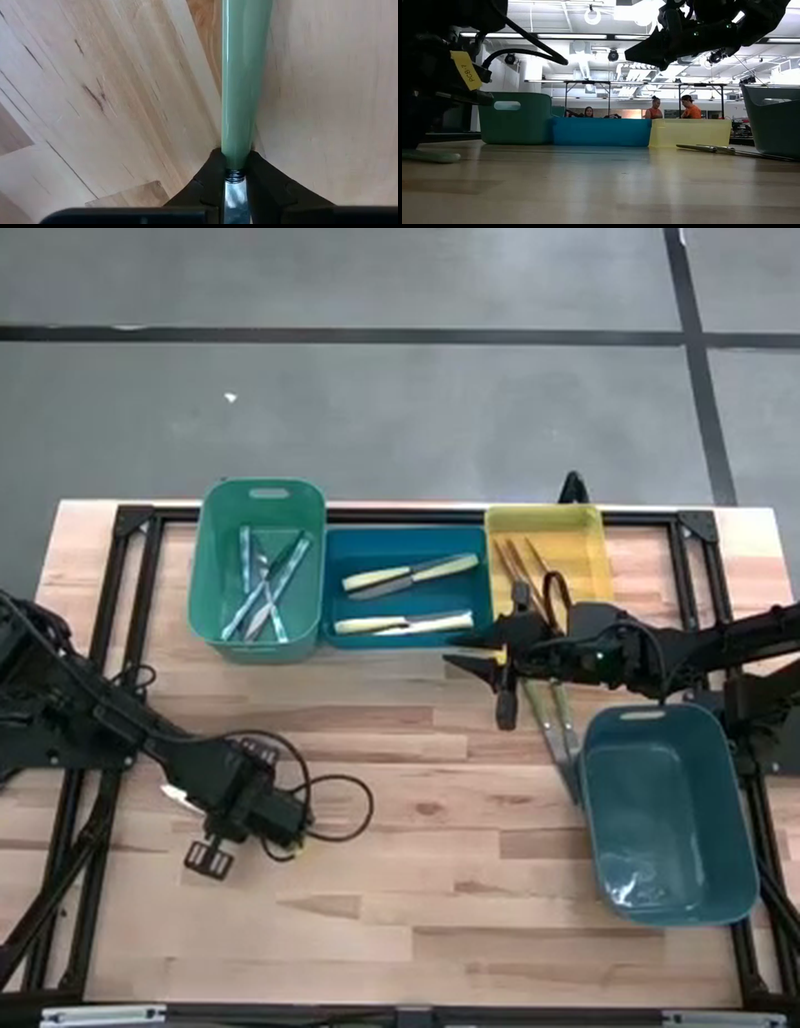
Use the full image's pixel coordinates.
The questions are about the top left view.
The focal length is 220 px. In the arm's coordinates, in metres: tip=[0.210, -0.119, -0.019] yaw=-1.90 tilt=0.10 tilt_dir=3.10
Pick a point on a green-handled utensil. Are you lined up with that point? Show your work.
Green-handled utensil: at (239, 81)
Going straight down, the gripper lands at: (236, 162)
Offset right in the image ≈ -0.002 m
Offset up in the image ≈ 0.044 m
Image right, in the arm's axes = (cos(yaw), sin(yaw)) = (cos(-1.90), sin(-1.90)) = (-0.323, -0.946)
Image up, in the arm's axes = (-sin(yaw), cos(yaw)) = (0.946, -0.323)
Move = offset right × image right + offset up × image up = -0.002 × (-0.323, -0.946) + 0.044 × (0.946, -0.323) = (0.042, -0.012) m
New position = tip + move = (0.210, -0.119) + (0.042, -0.012) = (0.252, -0.131) m
Length of the move = √(0.042² + (-0.012)²) = 0.044 m
Lined up (within 0.02 m)? 0.044 ≥ 0.02, so no
